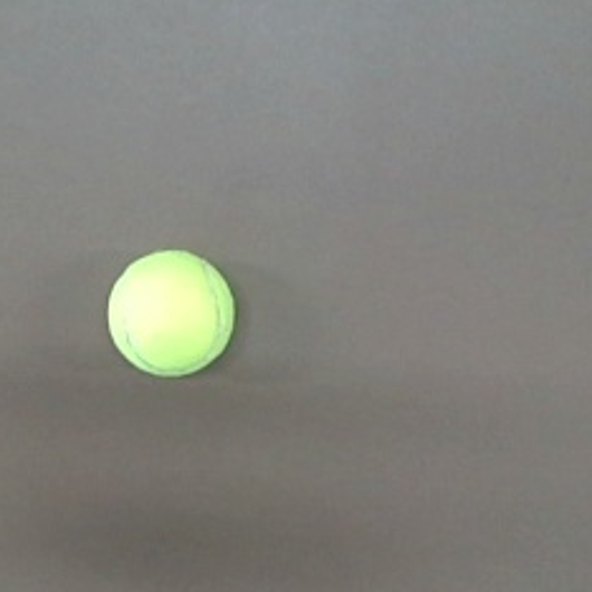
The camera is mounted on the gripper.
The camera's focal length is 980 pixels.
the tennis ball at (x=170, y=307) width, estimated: 6.4 cm.
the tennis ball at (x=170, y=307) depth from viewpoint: 50.1 cm.
